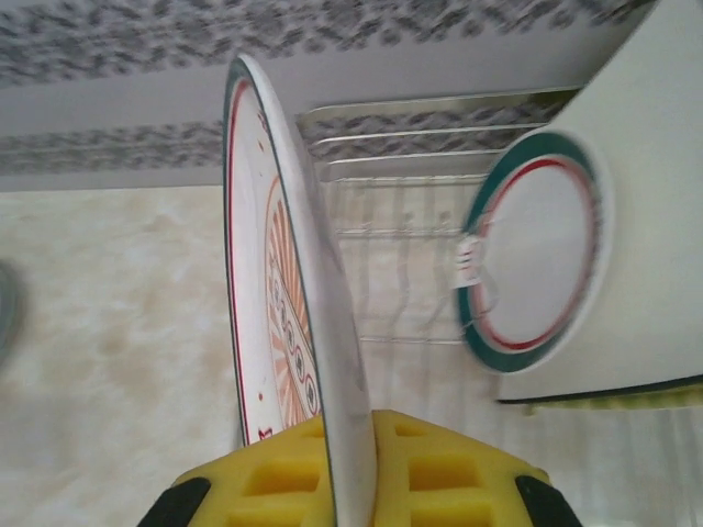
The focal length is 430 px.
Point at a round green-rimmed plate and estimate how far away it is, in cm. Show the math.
Location: (540, 219)
Opposite edges: (499, 371), (568, 130)
Size in the image = √((568 − 499)² + (371 − 130)²) = 251 px
Real size ≈ 16.9 cm
Distance = focal length × real size ÷ size in the image = 430 × 16.9 ÷ 251 = 29.0 cm
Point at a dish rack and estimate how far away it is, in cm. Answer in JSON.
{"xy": [403, 165], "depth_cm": 45.0}
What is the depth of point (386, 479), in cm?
6.3
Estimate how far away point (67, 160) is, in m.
0.518
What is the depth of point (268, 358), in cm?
18.6
